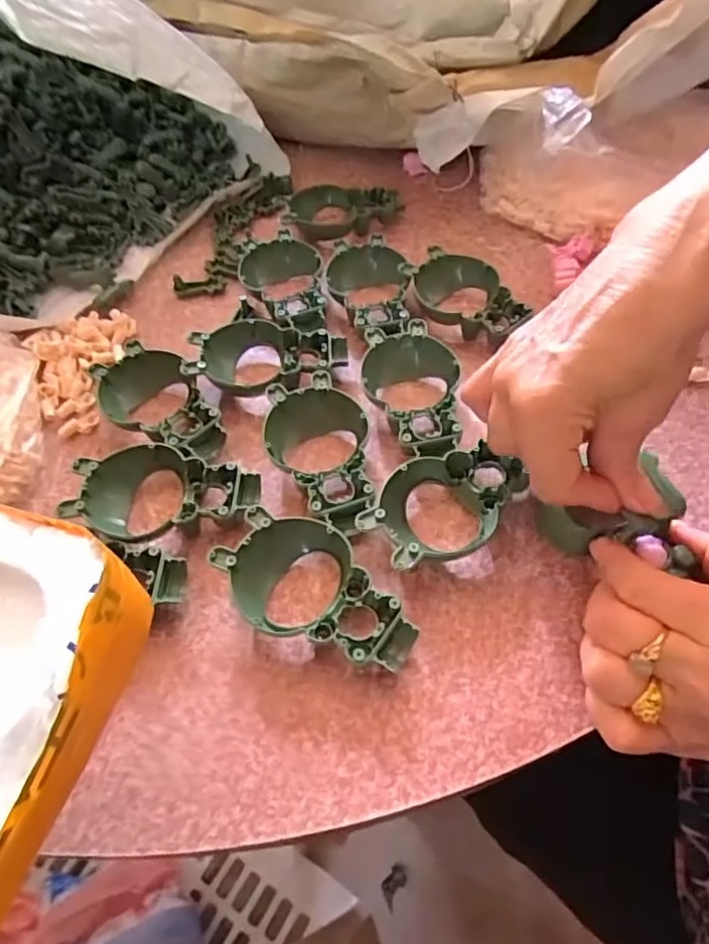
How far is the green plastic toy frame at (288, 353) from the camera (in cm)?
38.6
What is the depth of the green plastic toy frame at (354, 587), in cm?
28.7
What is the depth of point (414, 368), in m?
0.347
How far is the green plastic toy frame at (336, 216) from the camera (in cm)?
48.1
